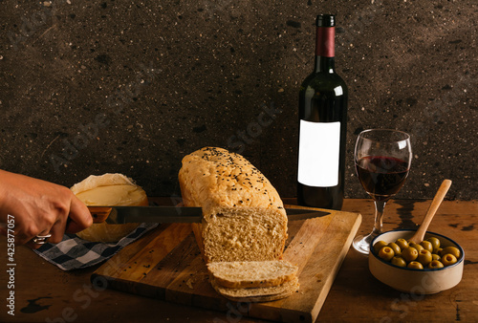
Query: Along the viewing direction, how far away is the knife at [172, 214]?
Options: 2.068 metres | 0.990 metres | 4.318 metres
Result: 0.990 metres
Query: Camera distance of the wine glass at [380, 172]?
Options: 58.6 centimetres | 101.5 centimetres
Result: 101.5 centimetres
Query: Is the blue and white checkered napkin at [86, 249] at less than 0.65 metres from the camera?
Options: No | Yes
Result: No
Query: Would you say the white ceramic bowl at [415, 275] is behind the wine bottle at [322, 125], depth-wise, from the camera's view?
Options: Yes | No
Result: No
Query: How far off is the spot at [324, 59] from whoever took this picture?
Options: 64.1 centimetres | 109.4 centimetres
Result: 109.4 centimetres
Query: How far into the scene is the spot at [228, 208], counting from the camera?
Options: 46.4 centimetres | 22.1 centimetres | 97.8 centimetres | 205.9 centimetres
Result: 97.8 centimetres
